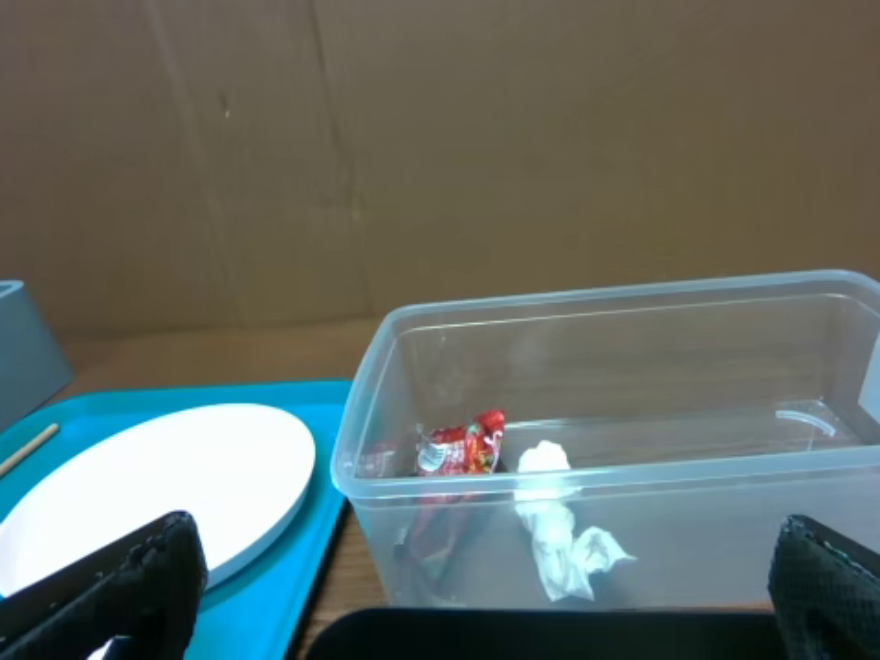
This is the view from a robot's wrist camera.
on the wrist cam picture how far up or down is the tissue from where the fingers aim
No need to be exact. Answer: down by 14 centimetres
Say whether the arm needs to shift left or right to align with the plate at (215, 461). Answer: left
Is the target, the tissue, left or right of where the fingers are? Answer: right
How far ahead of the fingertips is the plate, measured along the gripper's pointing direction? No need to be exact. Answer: about 27 centimetres
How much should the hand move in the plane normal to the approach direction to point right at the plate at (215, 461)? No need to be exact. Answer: left by 19 centimetres; down by 19 centimetres
